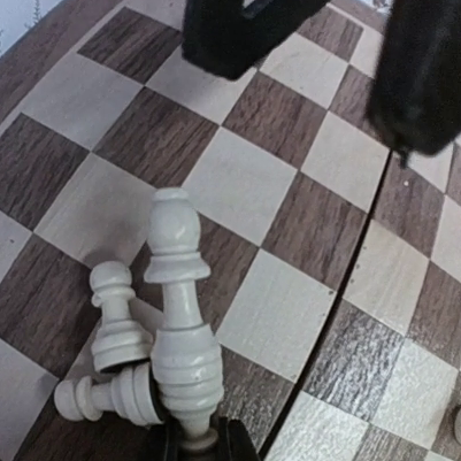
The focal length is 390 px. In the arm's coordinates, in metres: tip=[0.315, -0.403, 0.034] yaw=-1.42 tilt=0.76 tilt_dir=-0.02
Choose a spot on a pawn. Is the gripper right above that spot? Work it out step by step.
Pawn: at (127, 394)
Where the gripper would land: (195, 432)
Error right in the image: about -0.017 m
Error up in the image: about 0.013 m
Image right, in the arm's axes = (cos(yaw), sin(yaw)) = (cos(-1.42), sin(-1.42)) = (0.150, -0.989)
Image up, in the arm's axes = (-sin(yaw), cos(yaw)) = (0.989, 0.150)
Move = error right * image right + error up * image up = -0.017 * (0.150, -0.989) + 0.013 * (0.989, 0.150) = (0.010, 0.019) m
Target = tip + move = (0.315, -0.403) + (0.010, 0.019) = (0.325, -0.384) m
Distance to move = sqrt(0.010^2 + 0.019^2) = 0.021 m
Lined up (within 0.02 m)? 0.021 >= 0.02, so no
